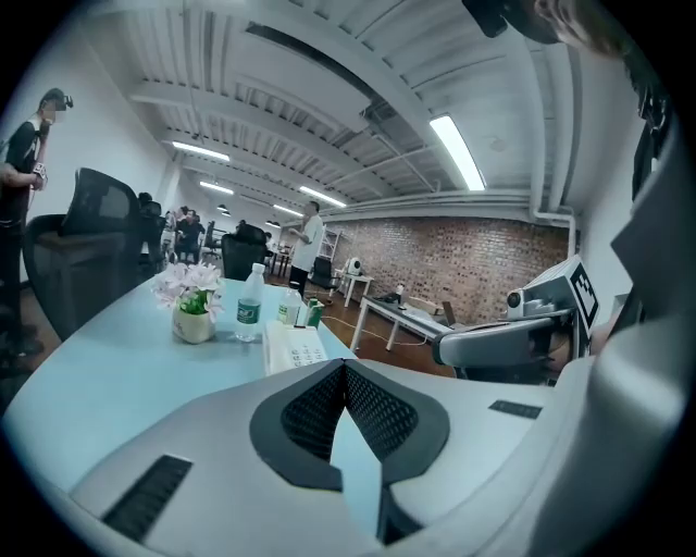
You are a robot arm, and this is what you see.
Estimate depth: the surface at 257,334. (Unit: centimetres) 47.2
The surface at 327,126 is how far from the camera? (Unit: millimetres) 2025
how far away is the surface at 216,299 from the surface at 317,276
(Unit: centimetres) 299.2
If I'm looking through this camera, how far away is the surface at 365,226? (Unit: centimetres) 446.4
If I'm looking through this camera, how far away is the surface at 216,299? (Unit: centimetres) 35.0
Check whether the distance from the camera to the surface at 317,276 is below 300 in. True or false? true
